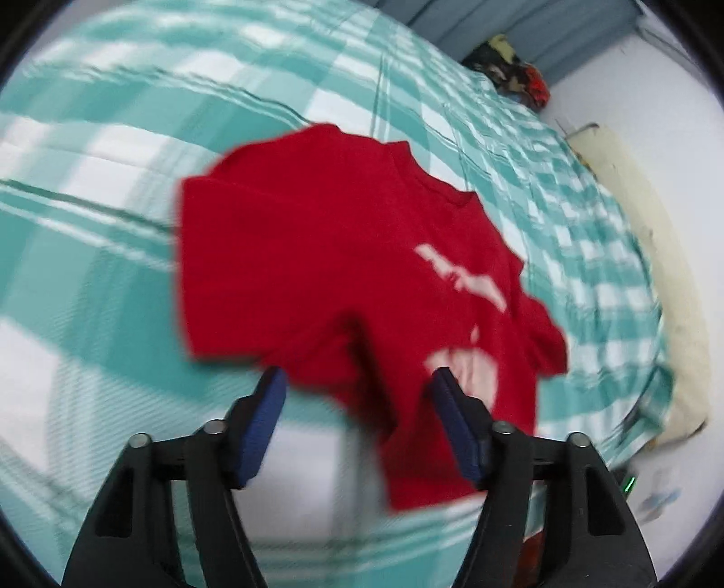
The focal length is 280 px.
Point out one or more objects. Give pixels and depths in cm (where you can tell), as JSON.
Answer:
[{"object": "cream pillow", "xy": [651, 253]}, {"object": "small red sweater", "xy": [343, 272], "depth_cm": 17.2}]

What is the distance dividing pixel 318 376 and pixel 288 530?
0.094m

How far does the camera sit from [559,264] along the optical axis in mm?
518

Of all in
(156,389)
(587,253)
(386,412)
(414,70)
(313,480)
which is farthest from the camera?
(587,253)

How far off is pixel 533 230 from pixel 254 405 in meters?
0.595

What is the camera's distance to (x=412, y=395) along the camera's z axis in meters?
0.144

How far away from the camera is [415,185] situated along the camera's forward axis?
27.5 centimetres

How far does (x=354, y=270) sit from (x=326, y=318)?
40 mm

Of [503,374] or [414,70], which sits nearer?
[503,374]

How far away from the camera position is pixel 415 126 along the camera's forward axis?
1.137ft

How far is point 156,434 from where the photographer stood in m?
0.099

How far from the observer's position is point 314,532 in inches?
4.64

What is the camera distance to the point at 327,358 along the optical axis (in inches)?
5.93

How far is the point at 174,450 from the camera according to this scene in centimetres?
6.4

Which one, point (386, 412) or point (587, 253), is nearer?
point (386, 412)

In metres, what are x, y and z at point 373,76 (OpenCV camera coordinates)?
(0.024, -0.360, 0.344)

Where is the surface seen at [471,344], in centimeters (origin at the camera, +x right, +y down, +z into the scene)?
(9.8, 3.9, 22.5)

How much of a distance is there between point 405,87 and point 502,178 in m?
0.278
